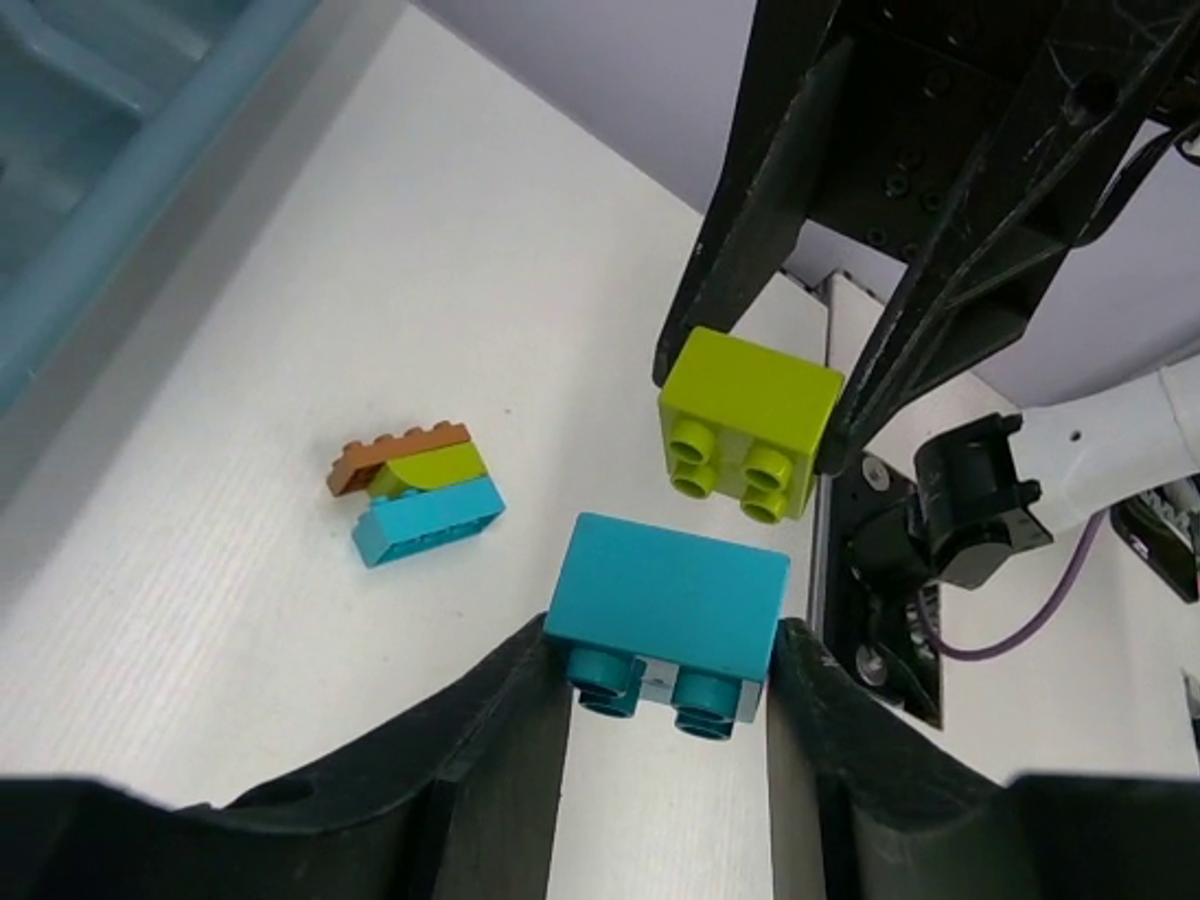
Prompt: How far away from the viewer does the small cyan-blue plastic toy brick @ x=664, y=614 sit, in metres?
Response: About 0.118 metres

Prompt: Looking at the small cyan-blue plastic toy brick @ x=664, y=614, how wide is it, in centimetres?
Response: About 3.1 centimetres

